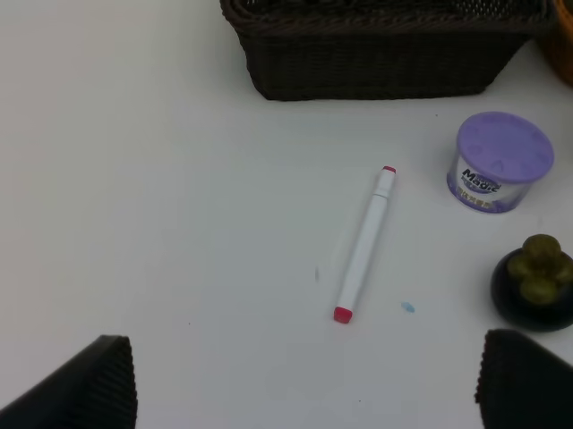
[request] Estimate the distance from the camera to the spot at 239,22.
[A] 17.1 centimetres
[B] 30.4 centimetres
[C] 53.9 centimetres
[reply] C
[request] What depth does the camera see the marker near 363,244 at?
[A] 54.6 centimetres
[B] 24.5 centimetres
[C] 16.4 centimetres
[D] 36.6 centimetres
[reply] A
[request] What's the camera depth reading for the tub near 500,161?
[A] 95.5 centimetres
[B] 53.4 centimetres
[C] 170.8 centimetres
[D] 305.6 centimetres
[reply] B
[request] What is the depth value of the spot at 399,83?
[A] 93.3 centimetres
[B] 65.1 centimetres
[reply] B
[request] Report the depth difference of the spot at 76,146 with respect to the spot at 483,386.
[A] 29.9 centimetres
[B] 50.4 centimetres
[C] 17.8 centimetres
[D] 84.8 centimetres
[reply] B
